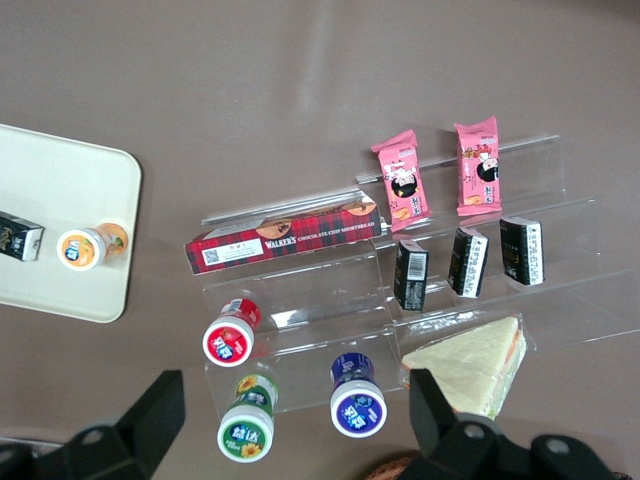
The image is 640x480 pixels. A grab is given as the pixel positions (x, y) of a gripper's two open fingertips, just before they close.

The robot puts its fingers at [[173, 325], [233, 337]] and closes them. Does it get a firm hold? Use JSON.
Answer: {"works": false, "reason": "finger_hits_object"}

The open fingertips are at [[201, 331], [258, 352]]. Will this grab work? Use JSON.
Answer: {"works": true}

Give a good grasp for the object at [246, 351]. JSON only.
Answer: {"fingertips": [[202, 320], [261, 348]]}

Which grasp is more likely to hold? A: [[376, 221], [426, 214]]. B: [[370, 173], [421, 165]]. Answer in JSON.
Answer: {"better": "B", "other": "off_balance"}

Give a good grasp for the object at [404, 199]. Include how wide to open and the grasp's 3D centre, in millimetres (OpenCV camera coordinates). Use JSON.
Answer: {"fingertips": [[368, 171], [426, 181]], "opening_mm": 80, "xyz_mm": [100, -88, 529]}

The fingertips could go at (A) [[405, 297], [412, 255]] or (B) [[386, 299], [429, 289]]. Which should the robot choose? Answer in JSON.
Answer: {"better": "B", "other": "too_narrow"}

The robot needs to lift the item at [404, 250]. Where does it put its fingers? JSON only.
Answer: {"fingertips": [[389, 272], [429, 275]]}

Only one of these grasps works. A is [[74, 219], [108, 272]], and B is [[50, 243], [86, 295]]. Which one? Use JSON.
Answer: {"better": "A", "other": "misses"}

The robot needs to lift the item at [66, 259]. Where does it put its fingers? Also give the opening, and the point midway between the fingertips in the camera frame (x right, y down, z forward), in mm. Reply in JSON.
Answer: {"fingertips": [[81, 219], [103, 270]], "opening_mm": 75, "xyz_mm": [-316, 7, 521]}

